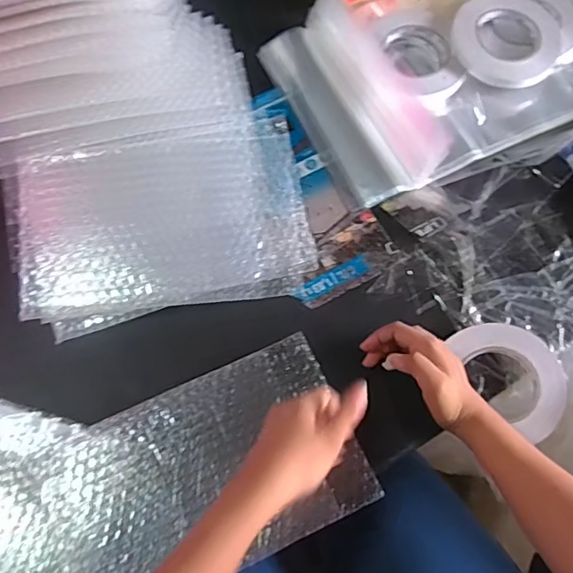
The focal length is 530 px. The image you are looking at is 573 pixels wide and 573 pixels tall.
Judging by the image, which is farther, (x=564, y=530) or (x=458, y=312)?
(x=458, y=312)

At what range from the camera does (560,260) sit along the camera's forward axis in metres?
0.582

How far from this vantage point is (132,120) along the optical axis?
1.986 ft

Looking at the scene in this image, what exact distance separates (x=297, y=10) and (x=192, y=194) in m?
0.362

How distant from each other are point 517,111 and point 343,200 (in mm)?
240

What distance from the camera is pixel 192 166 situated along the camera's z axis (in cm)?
59.9

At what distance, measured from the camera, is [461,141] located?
640 mm

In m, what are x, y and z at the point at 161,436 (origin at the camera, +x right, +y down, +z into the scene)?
(-0.124, 0.149, 0.511)

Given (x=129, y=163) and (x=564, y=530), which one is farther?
(x=129, y=163)

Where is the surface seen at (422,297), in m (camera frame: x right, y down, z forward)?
(0.149, 0.013, 0.577)

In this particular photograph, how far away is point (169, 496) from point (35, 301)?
0.248m

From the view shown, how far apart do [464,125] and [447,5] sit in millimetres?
206

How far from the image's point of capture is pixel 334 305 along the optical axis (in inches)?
22.64

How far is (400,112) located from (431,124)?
38mm

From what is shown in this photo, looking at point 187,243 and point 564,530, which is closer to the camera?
point 564,530

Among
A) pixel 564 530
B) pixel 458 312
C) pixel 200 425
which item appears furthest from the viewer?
pixel 458 312

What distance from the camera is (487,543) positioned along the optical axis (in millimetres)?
513

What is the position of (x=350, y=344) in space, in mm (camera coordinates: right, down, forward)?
(68, 63, 560)

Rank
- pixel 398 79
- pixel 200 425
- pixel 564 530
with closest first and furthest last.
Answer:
pixel 564 530 → pixel 200 425 → pixel 398 79

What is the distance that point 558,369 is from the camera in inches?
20.59

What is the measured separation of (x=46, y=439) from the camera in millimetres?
521

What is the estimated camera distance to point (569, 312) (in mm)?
562

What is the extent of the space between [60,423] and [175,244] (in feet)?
0.723
